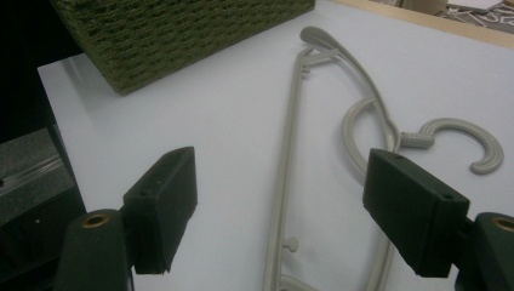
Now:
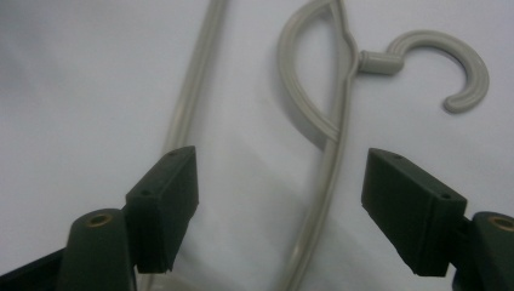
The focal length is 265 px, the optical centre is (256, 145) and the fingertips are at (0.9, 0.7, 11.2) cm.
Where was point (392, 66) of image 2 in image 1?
[425, 142]
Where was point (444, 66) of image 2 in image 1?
[466, 142]
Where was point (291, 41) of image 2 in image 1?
[350, 126]
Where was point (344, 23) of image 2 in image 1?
[386, 114]
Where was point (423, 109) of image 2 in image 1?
[455, 172]
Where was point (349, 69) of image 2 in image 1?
[395, 144]
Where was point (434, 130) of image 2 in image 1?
[466, 186]
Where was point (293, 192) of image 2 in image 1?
[366, 229]
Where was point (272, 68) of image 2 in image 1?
[337, 143]
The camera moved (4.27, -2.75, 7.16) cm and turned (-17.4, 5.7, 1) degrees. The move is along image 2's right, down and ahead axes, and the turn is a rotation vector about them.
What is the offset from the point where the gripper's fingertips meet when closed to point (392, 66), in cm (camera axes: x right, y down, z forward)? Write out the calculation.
Match in image 1: (425, 142)
Lens distortion: small
Corrected for the turn = (425, 142) rotated by (17.4, -5.7, -1) degrees = (397, 58)
Parallax in y = 58 - 66 = -8 px, too small to triangulate
Estimated depth: about 16.9 cm
Right of the camera = (x - centre x) * depth / focal length = (392 - 256) * 16.9 / 265 = 8.7 cm
Down from the camera = (y - centre y) * depth / focal length = (66 - 145) * 16.9 / 265 = -5.0 cm
From the fingertips = (right, down, depth) - fingertips = (8.7, -5.0, 16.9) - (0.9, 0.7, 11.2) = (7.8, -5.7, 5.7) cm
Between the fingers? no
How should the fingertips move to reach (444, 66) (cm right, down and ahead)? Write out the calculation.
Match in image 1: (466, 142)
Lens distortion: small
Corrected for the turn = (466, 142) rotated by (17.4, -5.7, -1) degrees = (435, 58)
Parallax in x = 435 - 444 = -9 px, too small to triangulate
Estimated depth: about 17.7 cm
Right of the camera: about 12.7 cm
Down from the camera: about -5.4 cm
From the fingertips = (right, down, depth) - fingertips = (12.7, -5.4, 17.7) - (0.9, 0.7, 11.2) = (11.8, -6.1, 6.5) cm
Between the fingers? no
